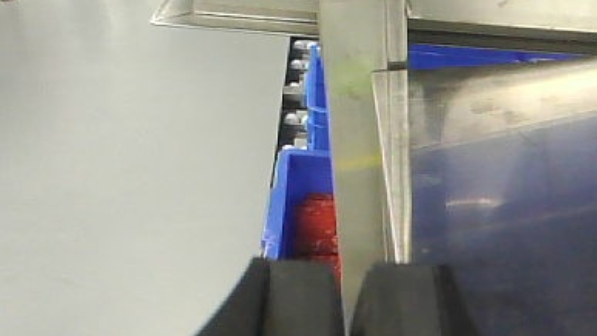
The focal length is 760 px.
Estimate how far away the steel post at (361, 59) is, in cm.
56.5
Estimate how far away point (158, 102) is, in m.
2.451
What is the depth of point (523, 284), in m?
0.327
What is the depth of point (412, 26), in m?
0.587
